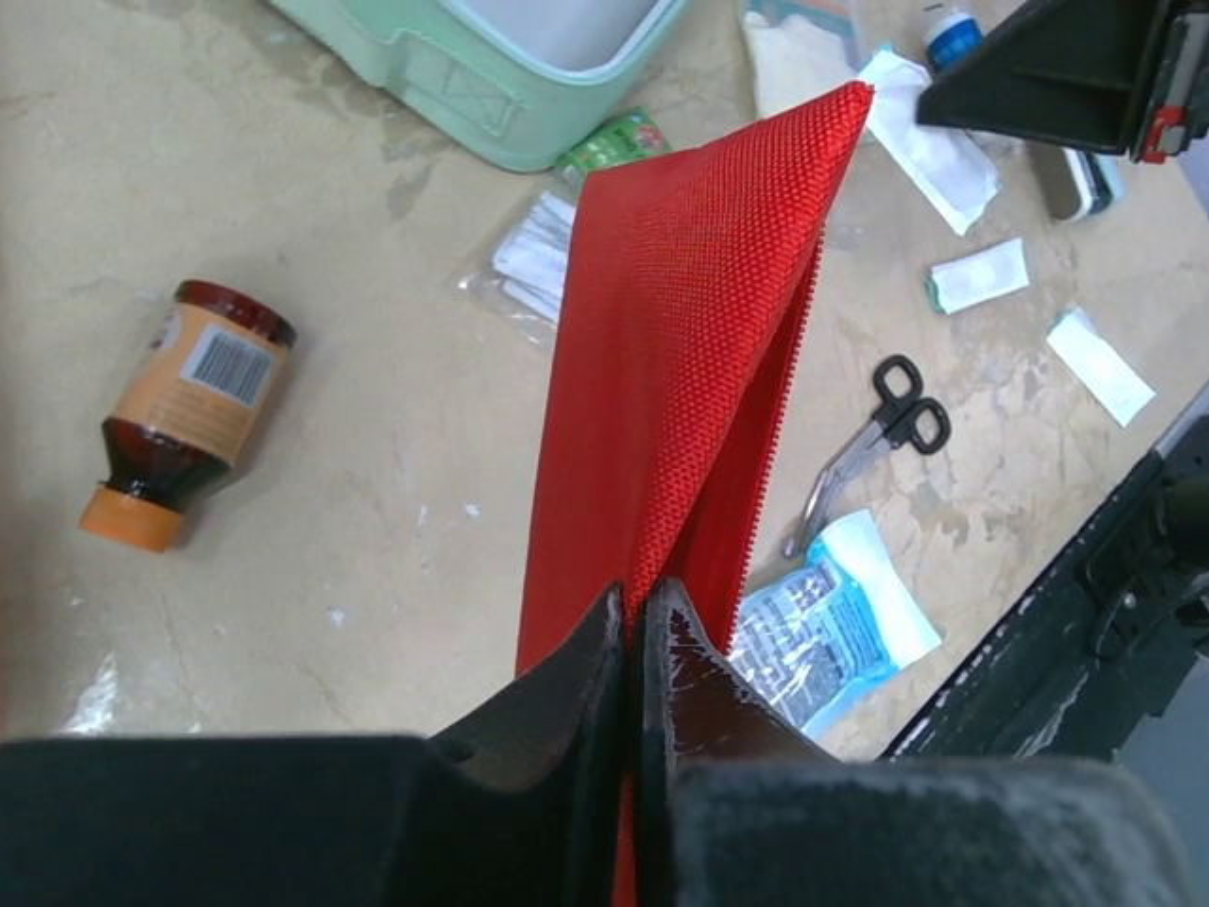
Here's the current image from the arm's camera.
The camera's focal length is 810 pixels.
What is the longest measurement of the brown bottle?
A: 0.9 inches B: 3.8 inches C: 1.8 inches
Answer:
B
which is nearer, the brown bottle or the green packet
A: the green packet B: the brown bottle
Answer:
B
